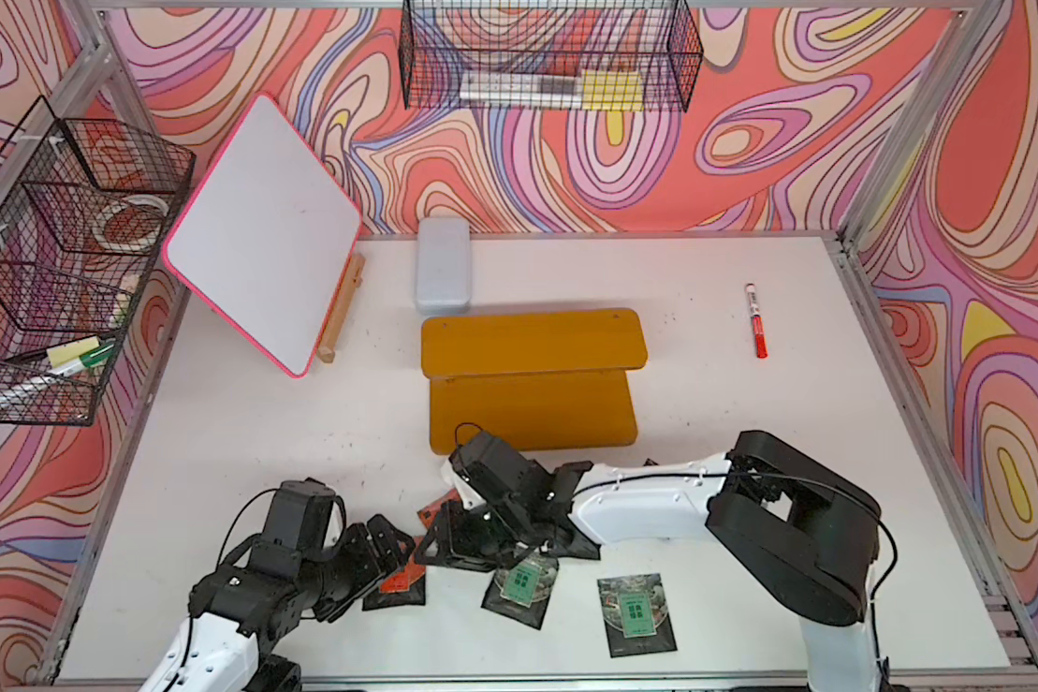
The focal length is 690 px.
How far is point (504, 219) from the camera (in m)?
1.24
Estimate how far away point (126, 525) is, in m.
0.93
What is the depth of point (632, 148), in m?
1.14
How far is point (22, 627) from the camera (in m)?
0.81
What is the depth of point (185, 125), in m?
1.07
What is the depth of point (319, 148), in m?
1.12
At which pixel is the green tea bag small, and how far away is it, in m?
(521, 593), 0.836 m
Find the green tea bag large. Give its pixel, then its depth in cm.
(635, 617), 82.1 cm
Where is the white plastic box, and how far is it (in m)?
(443, 242), 1.195 m
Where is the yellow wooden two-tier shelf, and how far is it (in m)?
(542, 380), 1.027 m
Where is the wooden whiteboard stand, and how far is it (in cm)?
(353, 280), 109.0 cm
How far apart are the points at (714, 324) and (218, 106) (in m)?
0.85
